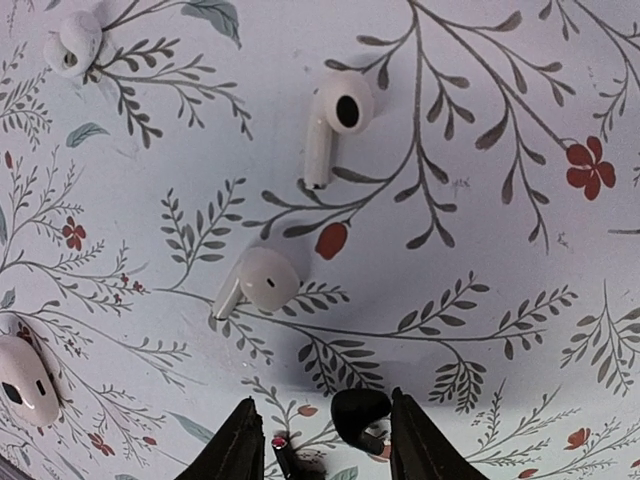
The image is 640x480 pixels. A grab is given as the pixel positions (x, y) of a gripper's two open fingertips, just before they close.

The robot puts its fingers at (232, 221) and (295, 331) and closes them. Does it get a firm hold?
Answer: Yes

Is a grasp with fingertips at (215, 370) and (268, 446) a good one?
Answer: No

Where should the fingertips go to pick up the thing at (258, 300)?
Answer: [[222, 292], [333, 249]]

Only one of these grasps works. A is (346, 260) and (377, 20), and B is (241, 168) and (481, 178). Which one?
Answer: A

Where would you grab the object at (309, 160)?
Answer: [[239, 114], [446, 132]]

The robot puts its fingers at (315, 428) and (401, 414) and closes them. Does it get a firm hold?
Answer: Yes

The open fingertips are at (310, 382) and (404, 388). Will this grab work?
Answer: No

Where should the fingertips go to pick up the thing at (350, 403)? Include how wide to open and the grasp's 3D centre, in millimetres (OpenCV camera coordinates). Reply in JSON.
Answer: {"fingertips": [[312, 416], [400, 420]], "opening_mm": 30, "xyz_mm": [11, 60, 102]}

